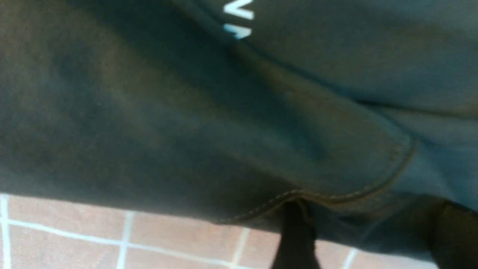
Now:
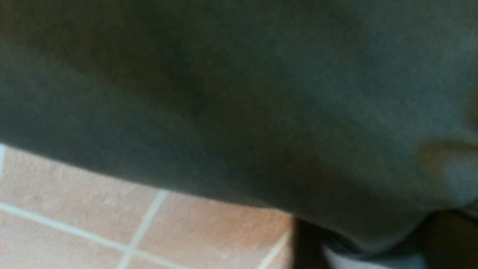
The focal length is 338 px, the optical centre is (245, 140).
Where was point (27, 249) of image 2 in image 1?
out of view
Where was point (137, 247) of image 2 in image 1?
out of view
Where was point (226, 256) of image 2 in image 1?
out of view
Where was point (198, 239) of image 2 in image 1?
out of view
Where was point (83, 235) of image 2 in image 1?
out of view
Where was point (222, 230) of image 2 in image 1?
out of view
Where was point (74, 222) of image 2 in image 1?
out of view
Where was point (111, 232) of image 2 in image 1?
out of view
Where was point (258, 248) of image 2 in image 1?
out of view
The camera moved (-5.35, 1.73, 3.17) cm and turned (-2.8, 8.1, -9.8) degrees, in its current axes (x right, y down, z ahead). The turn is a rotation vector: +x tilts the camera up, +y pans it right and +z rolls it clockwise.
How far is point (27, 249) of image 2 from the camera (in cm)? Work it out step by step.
In image 1: out of view, so can't triangulate
Estimated depth ≈ 11.7 cm
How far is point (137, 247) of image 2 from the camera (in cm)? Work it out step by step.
In image 1: out of view, so can't triangulate
Estimated depth ≈ 11.9 cm
